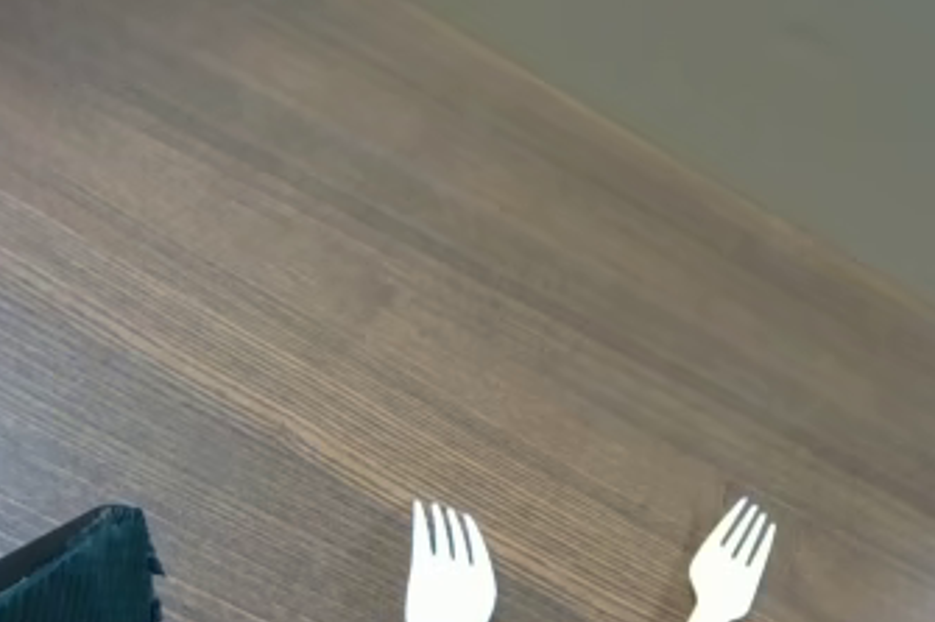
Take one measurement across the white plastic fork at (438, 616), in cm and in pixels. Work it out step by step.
True size ~ 2.5 cm
Edges: (404, 614), (488, 621)
Apparent size = sqrt((488 - 404)**2 + (621 - 614)**2) = 84 px
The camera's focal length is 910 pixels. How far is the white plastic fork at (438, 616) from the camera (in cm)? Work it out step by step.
Distance = focal length * true size / apparent size = 910 * 2.5 / 84 = 27.1 cm
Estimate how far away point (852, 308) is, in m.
0.582
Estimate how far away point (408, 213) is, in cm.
43.5
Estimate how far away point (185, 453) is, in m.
0.280
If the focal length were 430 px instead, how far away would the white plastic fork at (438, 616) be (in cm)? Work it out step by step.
Distance = focal length * true size / apparent size = 430 * 2.5 / 84 = 12.8 cm
